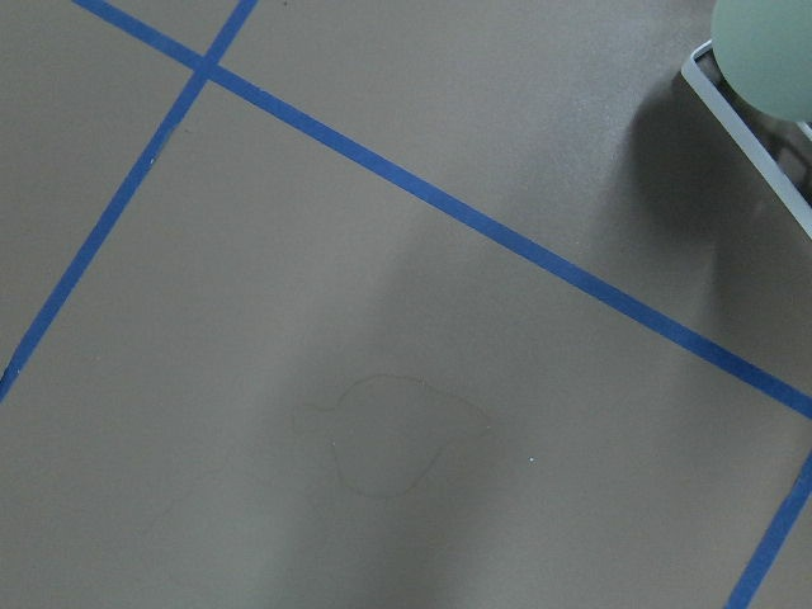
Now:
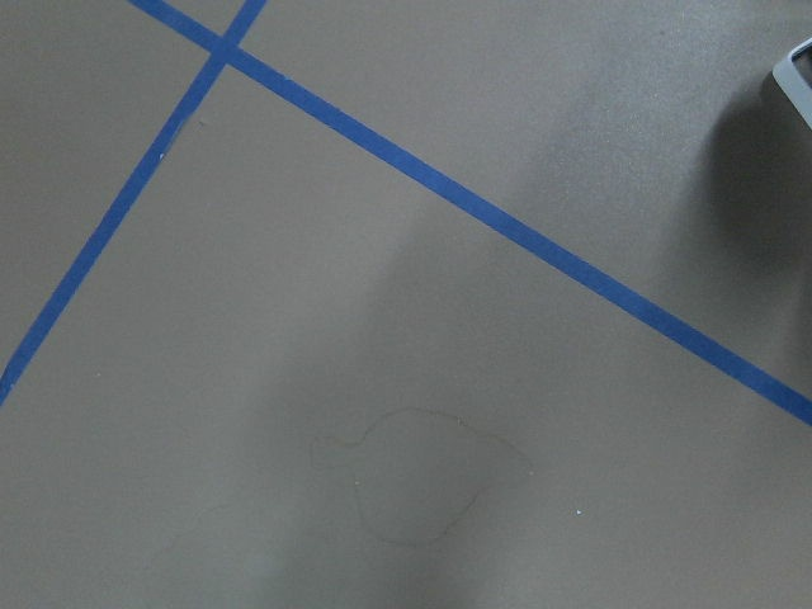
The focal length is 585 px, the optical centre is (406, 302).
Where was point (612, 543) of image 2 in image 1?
[562, 486]
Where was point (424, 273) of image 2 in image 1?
[388, 255]
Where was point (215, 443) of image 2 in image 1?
[205, 414]
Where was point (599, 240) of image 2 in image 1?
[539, 220]
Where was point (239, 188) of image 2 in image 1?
[221, 187]
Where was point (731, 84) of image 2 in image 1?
[646, 82]
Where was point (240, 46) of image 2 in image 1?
[220, 64]
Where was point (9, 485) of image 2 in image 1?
[16, 463]
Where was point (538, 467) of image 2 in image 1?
[494, 421]
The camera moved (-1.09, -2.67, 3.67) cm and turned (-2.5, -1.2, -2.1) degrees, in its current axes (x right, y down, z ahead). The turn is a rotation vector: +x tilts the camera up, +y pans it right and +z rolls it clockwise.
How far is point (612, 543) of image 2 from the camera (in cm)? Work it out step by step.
Same point in image 1: (562, 486)
Lens distortion: small
Corrected for the turn = (562, 486) rotated by (2.5, 1.2, 2.1) degrees = (567, 465)
Parallax in y = 465 − 543 = -78 px
Pixels from centre = 465 − 302 = 163 px
Depth = (focal length × move down − pixels from centre × move ahead) ÷ parallax = (585 × (-2.67) − 163 × 3.67) ÷ (-78) = (-1561.95 − 598.21) ÷ (-78) = -2160.16 ÷ (-78) = 27.7 cm
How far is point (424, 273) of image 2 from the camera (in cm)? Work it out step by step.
Same point in image 1: (388, 255)
Lens distortion: small
Corrected for the turn = (388, 255) rotated by (2.5, 1.2, 2.1) degrees = (402, 229)
Parallax in y = 229 − 273 = -44 px
Pixels from centre = 229 − 302 = -73 px
Depth = (focal length × move down − pixels from centre × move ahead) ÷ parallax = (585 × (-2.67) − (-73) × 3.67) ÷ (-44) = (-1561.95 − (-267.91)) ÷ (-44) = -1294.04 ÷ (-44) = 29.4 cm
